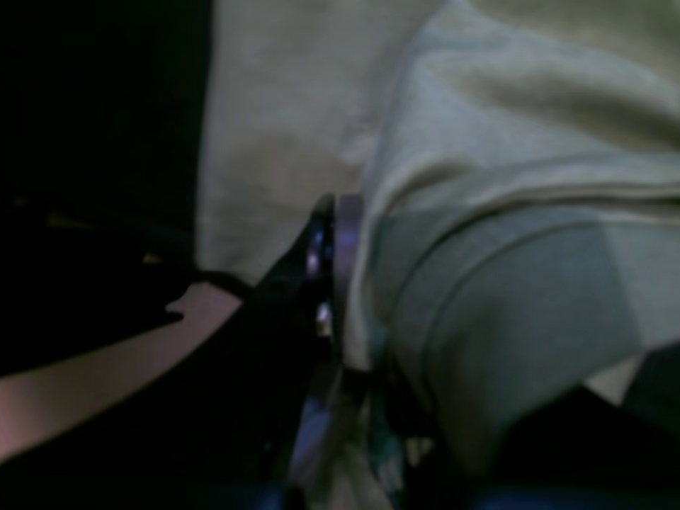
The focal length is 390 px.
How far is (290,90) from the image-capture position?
21.3 centimetres

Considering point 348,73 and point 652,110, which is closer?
point 652,110

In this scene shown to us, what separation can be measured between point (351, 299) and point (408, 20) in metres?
0.15

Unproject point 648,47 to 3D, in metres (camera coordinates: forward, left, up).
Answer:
(0.130, -0.111, 0.075)

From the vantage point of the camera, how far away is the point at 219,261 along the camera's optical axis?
265mm

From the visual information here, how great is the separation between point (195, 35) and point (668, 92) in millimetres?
241

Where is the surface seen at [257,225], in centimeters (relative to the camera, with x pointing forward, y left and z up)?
(24.4, 5.0, 1.8)

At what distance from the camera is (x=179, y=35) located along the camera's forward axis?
0.796ft

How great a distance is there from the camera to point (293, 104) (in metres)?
0.21

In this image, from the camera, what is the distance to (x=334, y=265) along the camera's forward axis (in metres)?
0.09

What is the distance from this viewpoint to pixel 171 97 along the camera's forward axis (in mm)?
255

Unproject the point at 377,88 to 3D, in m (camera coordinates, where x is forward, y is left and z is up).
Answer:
(0.193, -0.019, 0.083)

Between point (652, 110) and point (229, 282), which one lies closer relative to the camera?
point (652, 110)

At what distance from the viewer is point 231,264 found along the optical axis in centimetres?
26.1

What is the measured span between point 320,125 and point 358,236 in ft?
0.44

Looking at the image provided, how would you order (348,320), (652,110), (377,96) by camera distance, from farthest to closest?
(377,96) > (652,110) > (348,320)

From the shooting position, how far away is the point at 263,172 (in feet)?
0.76

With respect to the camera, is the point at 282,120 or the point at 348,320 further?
the point at 282,120

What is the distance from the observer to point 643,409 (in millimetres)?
167

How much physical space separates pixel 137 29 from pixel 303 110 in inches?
5.39

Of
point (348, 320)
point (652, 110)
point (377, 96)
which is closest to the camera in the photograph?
point (348, 320)

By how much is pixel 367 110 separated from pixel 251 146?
0.07 metres
